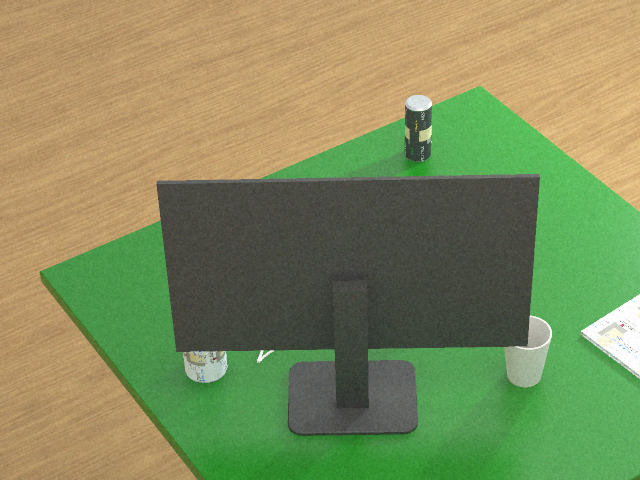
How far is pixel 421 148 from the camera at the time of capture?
11.006 feet

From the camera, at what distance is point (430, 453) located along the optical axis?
279.5 centimetres

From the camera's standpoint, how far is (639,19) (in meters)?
5.082

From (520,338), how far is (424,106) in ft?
2.211

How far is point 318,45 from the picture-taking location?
5026 millimetres

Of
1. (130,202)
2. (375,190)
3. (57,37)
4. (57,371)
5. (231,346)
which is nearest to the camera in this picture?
(375,190)

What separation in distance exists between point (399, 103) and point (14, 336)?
134.0 cm

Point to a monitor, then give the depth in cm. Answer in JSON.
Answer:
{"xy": [350, 280], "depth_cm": 270.7}

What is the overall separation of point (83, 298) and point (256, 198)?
63.4 centimetres

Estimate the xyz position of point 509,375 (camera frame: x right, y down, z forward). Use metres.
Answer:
(0.327, 0.234, 2.905)

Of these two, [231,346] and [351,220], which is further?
[231,346]

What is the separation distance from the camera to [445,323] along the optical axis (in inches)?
109.00

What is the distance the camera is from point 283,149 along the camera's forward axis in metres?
4.650

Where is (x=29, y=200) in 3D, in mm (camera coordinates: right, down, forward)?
(-778, -106, 4513)

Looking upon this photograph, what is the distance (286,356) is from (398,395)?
223 millimetres

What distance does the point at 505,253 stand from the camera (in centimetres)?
266.7

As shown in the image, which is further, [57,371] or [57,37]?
[57,37]

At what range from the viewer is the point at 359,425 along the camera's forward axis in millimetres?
2833

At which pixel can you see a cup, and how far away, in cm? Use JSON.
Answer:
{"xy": [529, 356], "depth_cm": 283.9}
